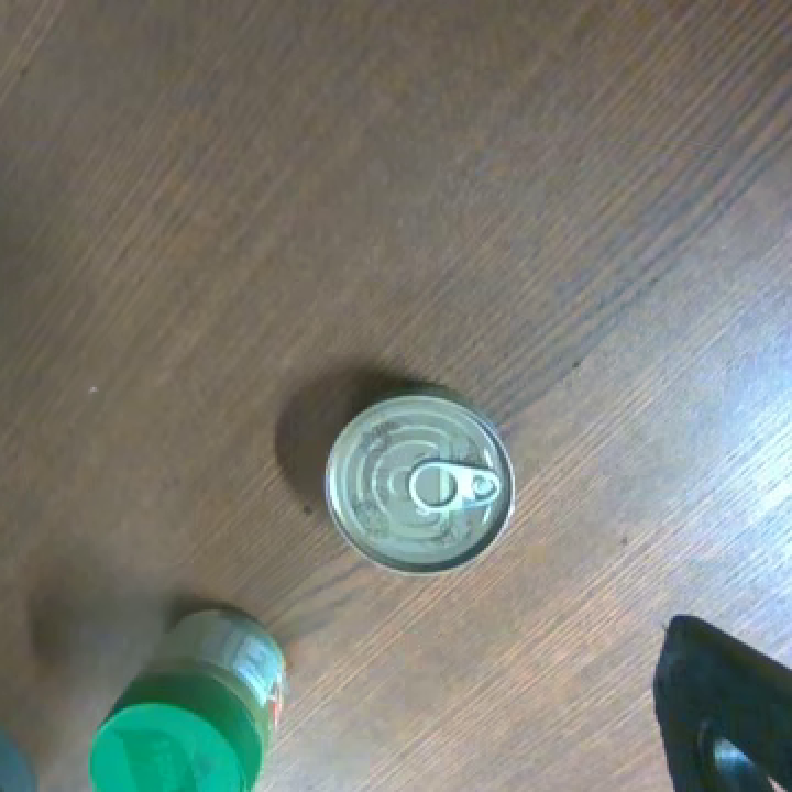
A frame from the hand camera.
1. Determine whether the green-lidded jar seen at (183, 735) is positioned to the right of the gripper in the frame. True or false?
false
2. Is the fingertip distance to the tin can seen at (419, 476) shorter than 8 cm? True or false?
false
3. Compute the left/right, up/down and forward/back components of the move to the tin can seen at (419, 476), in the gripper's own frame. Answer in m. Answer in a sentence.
The TCP reaches the tin can seen at (419, 476) after a tool-frame translation of 0.050 m to the right, 0.081 m down and 0.180 m forward.
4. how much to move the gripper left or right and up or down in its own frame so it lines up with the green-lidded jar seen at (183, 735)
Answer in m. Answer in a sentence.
To line the gripper up with the green-lidded jar seen at (183, 735) in its own frame, it should move 0.043 m to the left and 0.163 m down.
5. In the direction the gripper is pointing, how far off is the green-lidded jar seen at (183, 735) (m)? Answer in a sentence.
Moving straight along its axis, the tool tip reaches the level of the green-lidded jar seen at (183, 735) after 0.122 m.
